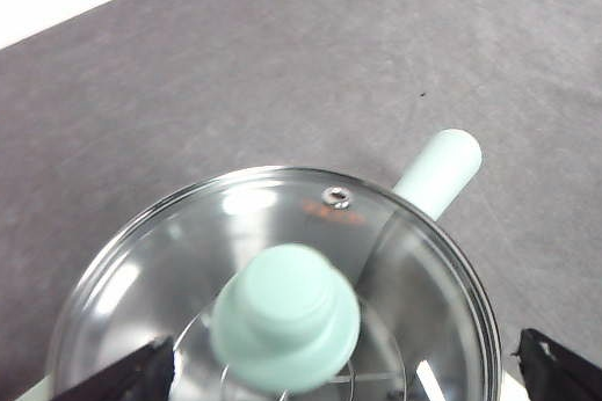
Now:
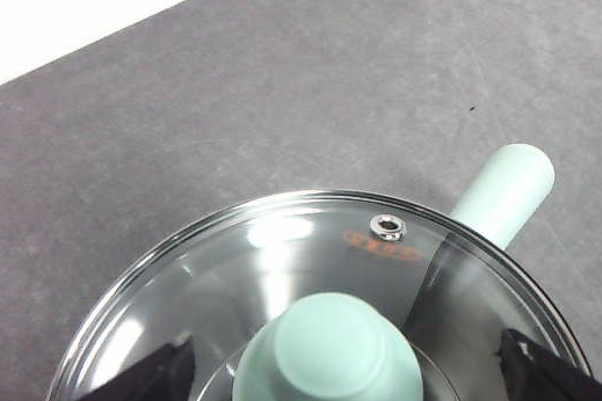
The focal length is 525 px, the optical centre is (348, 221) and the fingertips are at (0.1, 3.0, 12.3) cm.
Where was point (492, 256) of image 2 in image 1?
[422, 223]
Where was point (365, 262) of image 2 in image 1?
[320, 226]
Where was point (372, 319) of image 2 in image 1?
[321, 264]
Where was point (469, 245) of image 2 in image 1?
[405, 214]
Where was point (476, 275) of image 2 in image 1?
[411, 240]
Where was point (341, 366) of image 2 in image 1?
[297, 297]
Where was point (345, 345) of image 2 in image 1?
[300, 281]
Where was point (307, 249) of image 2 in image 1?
[271, 216]
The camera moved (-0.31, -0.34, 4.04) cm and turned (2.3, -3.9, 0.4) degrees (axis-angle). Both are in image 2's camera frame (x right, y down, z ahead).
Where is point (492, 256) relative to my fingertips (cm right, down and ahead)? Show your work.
Match in image 1: (422, 223)
Lens distortion: small
Corrected for the turn = (422, 223) rotated by (-2.3, 3.9, -0.4) degrees = (459, 244)
Parallax in x = 459 - 492 = -33 px
Pixels from centre = 459 - 348 = 111 px
Depth = (focal length * move right - pixels from centre * move ahead) / parallax = (525 * (-0.31) - 111 * 4.04) / (-33) = (-162.75 - 448.44) / (-33) = -611.19 / (-33) = 18.5 cm
Right of the camera = (x - centre x) * depth / focal length = (492 - 348) * 18.5 / 525 = 5.1 cm
Down from the camera = (y - centre y) * depth / focal length = (256 - 221) * 18.5 / 525 = 1.2 cm
Offset = (right, down, depth) - fingertips = (5.1, 1.2, 18.5) - (0.1, 3.0, 12.3) = (5.0, -1.8, 6.2) cm
Is that point where the fingertips would close? no
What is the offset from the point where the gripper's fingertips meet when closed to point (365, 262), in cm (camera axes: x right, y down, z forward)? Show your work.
Match in image 1: (320, 226)
Lens distortion: small
Corrected for the turn = (320, 226) rotated by (-2.3, 3.9, -0.4) degrees = (356, 247)
Parallax in y = 247 - 262 = -15 px
Pixels from centre = 247 - 221 = 26 px
Depth = (focal length * move down - pixels from centre * move ahead) / parallax = (525 * (-0.34) - 26 * 4.04) / (-15) = (-178.5 - 105.04) / (-15) = -283.54 / (-15) = 18.9 cm
Right of the camera = (x - centre x) * depth / focal length = (365 - 348) * 18.9 / 525 = 0.6 cm
Down from the camera = (y - centre y) * depth / focal length = (262 - 221) * 18.9 / 525 = 1.5 cm
Offset = (right, down, depth) - fingertips = (0.6, 1.5, 18.9) - (0.1, 3.0, 12.3) = (0.5, -1.5, 6.6) cm
Is that point where the fingertips would close? no
